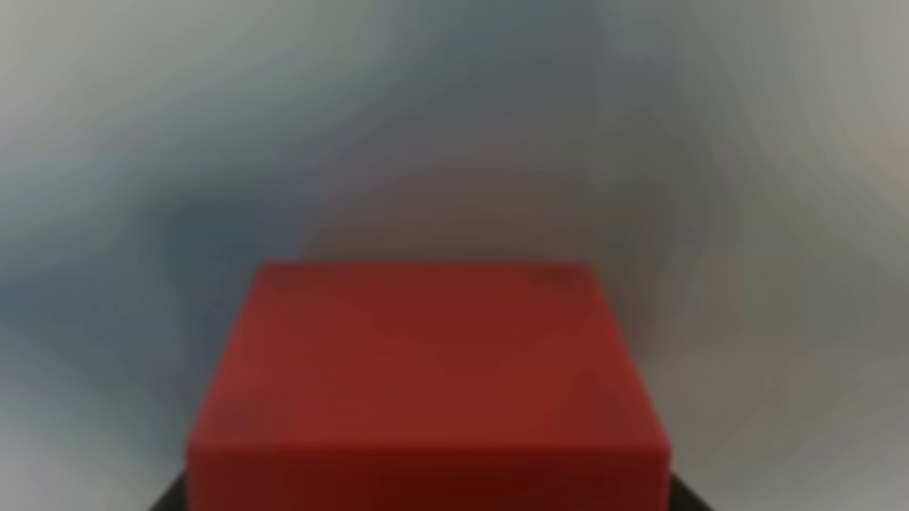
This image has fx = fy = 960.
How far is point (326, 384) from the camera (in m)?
0.096
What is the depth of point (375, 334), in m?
0.105
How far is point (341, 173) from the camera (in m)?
0.117
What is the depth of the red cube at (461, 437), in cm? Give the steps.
Actual size ≈ 4.3 cm
Endpoints: (191, 437), (665, 437)
Size in pixels = 665 - 191 = 474 px
Depth = focal length · actual size / size in pixels = 960 · 4.3 / 474 = 8.7 cm
